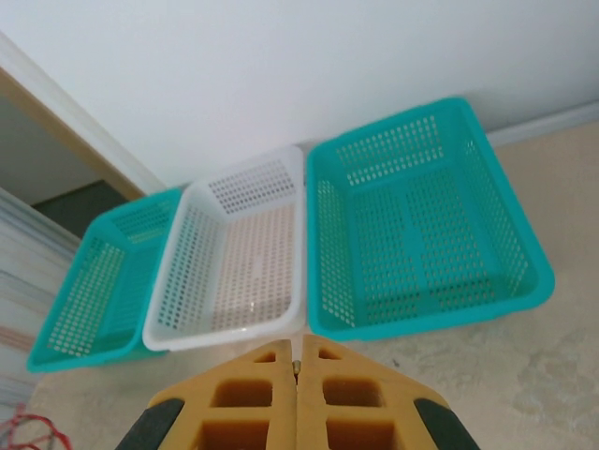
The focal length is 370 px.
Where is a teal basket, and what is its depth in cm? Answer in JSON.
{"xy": [423, 244], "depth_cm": 55.3}
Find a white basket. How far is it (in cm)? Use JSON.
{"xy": [229, 285], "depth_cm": 67.5}
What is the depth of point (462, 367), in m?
0.439
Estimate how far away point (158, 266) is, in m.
0.638
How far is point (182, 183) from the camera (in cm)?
86.7
